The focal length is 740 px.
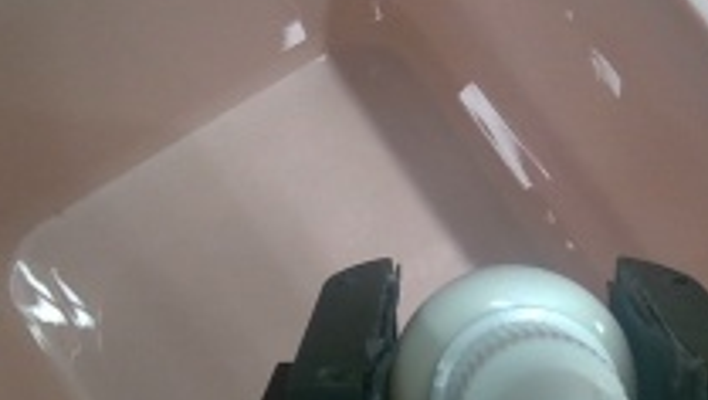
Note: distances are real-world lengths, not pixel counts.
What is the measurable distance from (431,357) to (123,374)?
16.9 cm

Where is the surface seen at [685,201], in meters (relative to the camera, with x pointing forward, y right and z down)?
(0.152, 0.071, 0.000)

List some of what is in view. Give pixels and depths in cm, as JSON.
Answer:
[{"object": "small white bottle", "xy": [506, 394], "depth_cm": 7.1}]

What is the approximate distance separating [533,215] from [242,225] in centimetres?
9.2

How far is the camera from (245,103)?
247 mm

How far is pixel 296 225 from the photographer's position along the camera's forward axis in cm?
23.7

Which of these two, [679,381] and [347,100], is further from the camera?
[347,100]

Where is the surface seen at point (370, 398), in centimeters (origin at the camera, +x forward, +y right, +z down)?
(7.5, 0.2, 2.1)

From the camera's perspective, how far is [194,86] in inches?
8.84

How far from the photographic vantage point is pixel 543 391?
0.228 ft

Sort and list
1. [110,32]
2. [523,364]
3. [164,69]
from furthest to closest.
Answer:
[164,69]
[110,32]
[523,364]

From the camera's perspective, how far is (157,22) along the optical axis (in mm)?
191

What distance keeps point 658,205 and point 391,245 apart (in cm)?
9.3

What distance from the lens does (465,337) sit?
79mm

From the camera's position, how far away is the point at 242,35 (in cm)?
21.9

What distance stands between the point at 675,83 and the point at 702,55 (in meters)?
0.011

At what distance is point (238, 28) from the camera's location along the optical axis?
8.42 inches

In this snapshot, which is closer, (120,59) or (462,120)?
(120,59)
